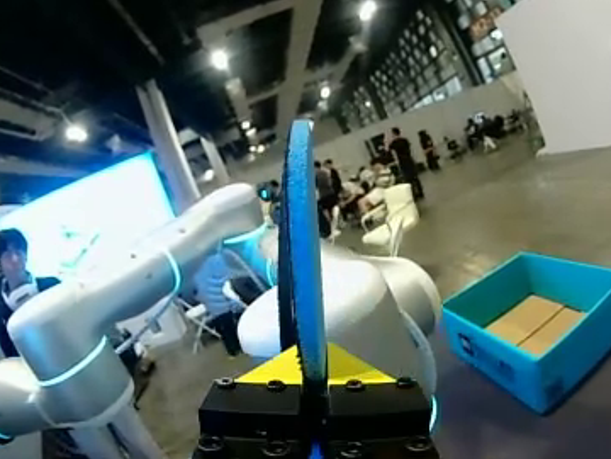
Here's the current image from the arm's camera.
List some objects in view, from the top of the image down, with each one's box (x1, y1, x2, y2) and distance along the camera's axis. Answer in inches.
1. white chair: [362, 184, 419, 257], 115.2 in
2. white chair: [178, 299, 221, 354], 153.4 in

